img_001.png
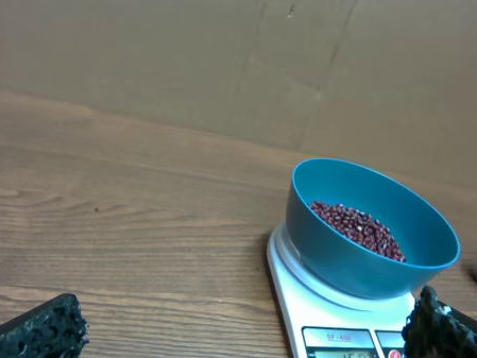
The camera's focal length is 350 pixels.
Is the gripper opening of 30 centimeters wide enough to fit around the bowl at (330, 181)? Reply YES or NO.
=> YES
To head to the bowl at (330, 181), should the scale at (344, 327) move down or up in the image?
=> up
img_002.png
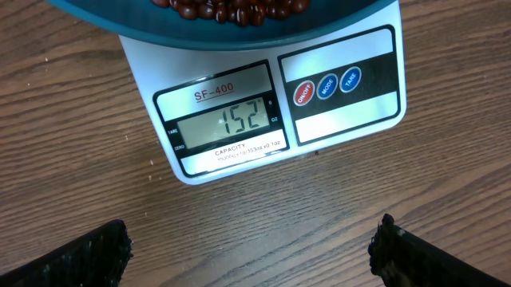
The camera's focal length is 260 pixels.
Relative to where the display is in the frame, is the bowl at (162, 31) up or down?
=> up
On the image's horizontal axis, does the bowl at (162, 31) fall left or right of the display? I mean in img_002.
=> left
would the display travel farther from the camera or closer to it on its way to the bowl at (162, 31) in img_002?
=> closer
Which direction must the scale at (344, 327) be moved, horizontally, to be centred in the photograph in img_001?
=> left
